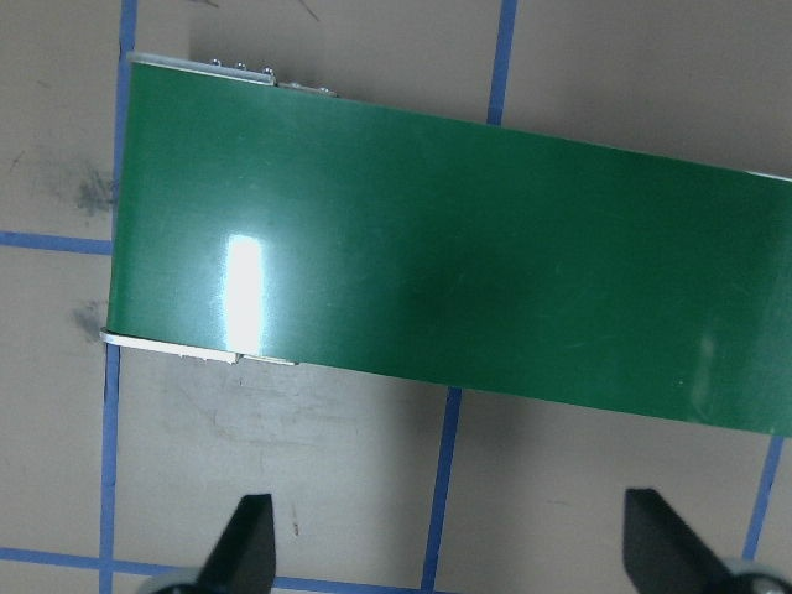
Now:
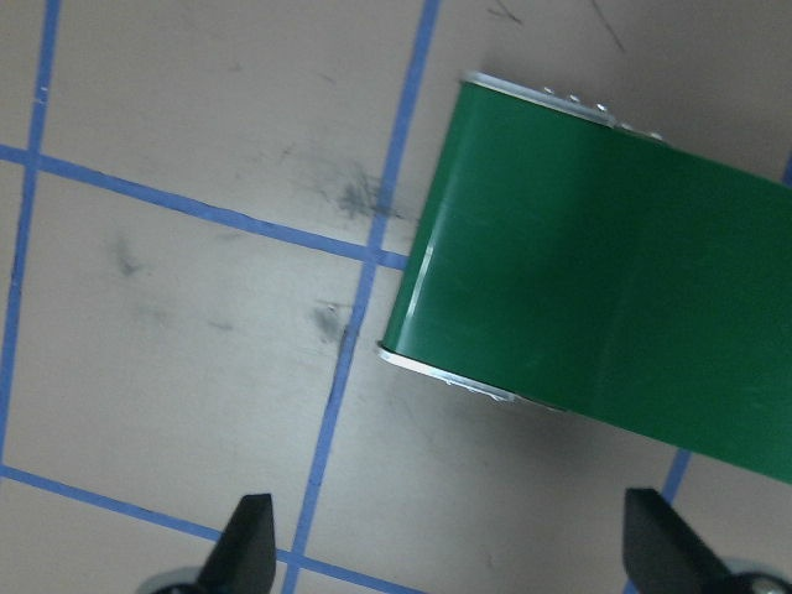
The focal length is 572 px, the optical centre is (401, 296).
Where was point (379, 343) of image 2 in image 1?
[105, 327]
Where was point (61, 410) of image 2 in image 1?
out of view
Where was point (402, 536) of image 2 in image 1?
[206, 522]
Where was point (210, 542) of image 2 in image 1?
[15, 561]
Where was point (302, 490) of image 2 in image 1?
[98, 493]
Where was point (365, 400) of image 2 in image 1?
[142, 392]
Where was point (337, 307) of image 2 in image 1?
[95, 305]
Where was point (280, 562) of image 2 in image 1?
[90, 570]
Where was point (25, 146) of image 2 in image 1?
out of view
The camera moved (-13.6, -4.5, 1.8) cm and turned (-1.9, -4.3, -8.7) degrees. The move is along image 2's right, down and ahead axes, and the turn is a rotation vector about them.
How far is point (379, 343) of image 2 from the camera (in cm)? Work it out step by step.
Same point in image 1: (105, 327)
Lens distortion: small
Without the rotation = (105, 327) rotated by (1.9, 4.3, 8.7) degrees = (158, 267)
Parallax in x = 158 - 379 = -221 px
Pixels from centre = 158 - 401 = -243 px
Depth = (focal length * move right - pixels from centre * move ahead) / parallax = (572 * (-13.6) - (-243) * 1.8) / (-221) = (-7779.2 - (-437.4)) / (-221) = -7341.8 / (-221) = 33.2 cm
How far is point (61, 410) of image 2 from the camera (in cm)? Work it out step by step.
Same point in image 1: out of view, so can't triangulate
Depth ≈ 42.5 cm
